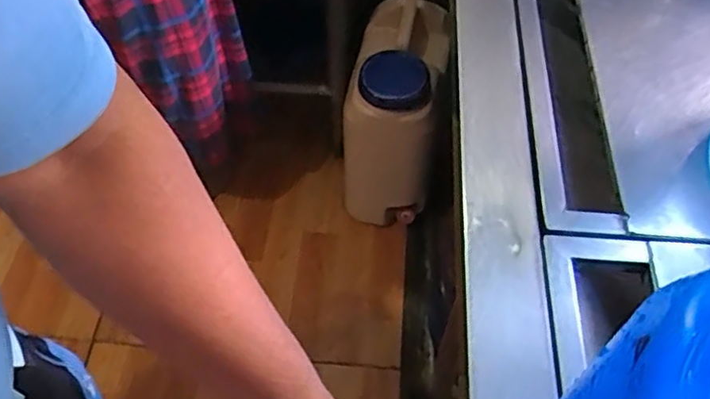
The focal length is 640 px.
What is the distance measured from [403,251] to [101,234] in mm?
1106

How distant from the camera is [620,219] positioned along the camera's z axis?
67.6cm

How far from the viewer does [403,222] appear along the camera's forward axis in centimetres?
140.2

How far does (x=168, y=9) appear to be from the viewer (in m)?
0.861

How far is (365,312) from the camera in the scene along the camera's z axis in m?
1.368

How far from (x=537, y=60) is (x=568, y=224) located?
24.7 centimetres

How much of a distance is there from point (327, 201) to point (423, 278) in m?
0.295

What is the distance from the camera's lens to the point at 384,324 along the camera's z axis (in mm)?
1341

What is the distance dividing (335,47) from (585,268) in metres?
0.727

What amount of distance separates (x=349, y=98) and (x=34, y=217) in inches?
34.18

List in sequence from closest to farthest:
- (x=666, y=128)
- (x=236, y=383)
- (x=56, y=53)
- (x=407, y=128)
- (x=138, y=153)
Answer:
(x=56, y=53)
(x=138, y=153)
(x=236, y=383)
(x=666, y=128)
(x=407, y=128)

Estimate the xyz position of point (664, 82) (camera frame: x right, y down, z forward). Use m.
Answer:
(0.388, -0.147, 0.798)

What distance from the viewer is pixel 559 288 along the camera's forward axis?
0.645m

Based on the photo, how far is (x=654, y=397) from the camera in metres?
0.202

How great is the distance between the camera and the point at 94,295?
1.159 ft

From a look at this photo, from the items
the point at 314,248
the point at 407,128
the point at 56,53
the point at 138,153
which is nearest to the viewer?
the point at 56,53

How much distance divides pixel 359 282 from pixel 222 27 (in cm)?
65.5

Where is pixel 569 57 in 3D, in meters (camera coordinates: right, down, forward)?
(0.334, -0.221, 0.983)

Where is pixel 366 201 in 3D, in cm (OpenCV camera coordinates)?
(2.5, 0.3, 137.4)

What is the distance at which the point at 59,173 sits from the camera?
31.6 centimetres

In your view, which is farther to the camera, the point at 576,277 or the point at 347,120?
the point at 347,120

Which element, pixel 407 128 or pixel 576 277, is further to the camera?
pixel 407 128

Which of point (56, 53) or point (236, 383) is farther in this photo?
point (236, 383)
